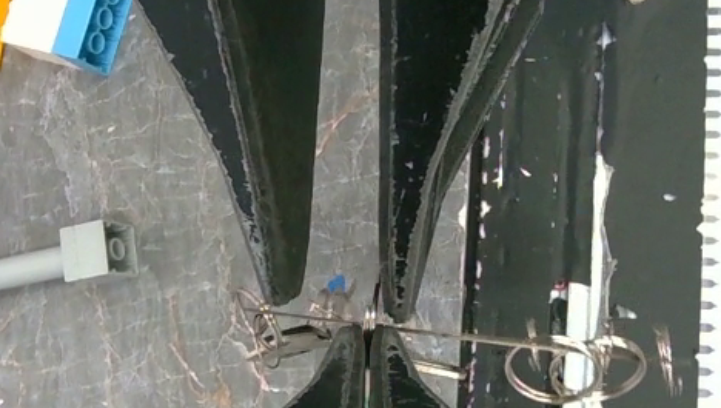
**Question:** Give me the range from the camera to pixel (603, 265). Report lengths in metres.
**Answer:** approximately 0.338 metres

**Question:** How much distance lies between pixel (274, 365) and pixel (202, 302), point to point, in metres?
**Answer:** approximately 0.062 metres

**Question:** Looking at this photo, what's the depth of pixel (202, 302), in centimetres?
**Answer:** approximately 39.2 centimetres

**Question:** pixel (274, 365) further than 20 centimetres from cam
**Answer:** yes

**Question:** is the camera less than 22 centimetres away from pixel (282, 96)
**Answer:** yes

